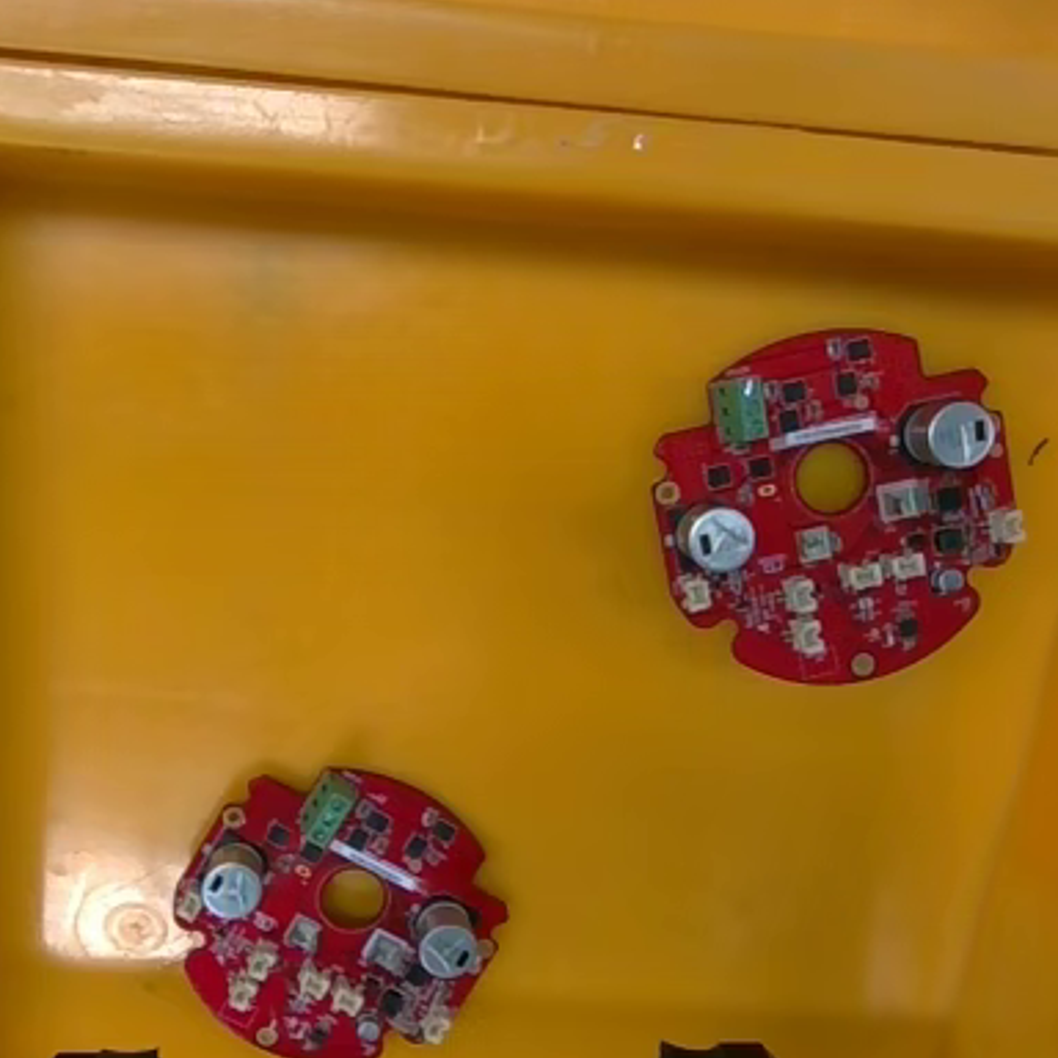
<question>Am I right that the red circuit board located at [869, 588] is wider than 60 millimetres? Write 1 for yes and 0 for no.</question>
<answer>1</answer>
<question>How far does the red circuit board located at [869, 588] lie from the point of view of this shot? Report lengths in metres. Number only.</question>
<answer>0.279</answer>
